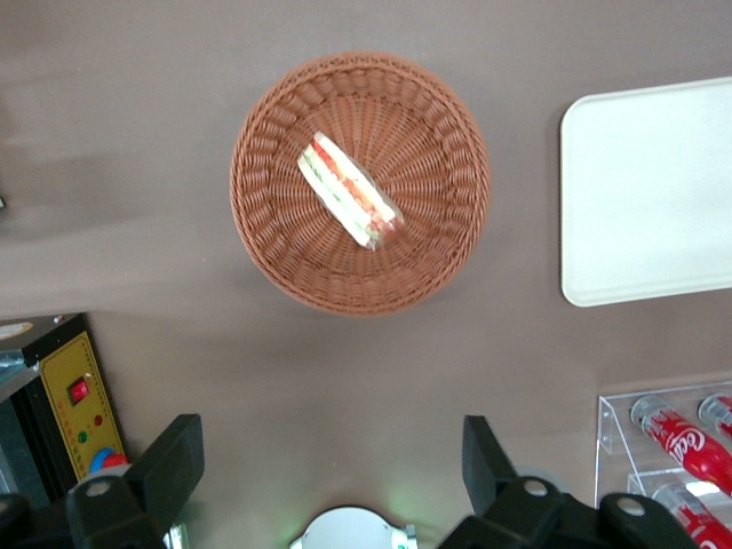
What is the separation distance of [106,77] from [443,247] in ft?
1.442

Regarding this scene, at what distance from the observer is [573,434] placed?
0.663 meters

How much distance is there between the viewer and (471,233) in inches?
20.19

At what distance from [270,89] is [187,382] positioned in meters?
0.409

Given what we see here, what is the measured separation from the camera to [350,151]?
52.1 centimetres

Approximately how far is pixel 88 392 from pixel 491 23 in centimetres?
66.9

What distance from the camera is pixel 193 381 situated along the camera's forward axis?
622 mm

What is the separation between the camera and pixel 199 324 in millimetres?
598

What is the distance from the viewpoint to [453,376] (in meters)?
0.630

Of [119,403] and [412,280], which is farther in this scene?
[119,403]

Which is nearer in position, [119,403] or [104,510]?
[104,510]

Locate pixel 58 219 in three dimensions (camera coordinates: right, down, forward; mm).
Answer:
(-389, -77, 552)

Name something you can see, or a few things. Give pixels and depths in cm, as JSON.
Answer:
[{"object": "basket", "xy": [270, 245], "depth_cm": 53.4}, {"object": "sandwich", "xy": [349, 191], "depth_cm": 45.9}]

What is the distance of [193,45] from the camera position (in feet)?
1.642

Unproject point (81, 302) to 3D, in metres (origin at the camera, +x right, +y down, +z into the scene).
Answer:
(-0.381, 0.029, 0.584)

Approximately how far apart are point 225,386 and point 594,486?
0.587 metres

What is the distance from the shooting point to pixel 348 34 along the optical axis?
50.2 cm
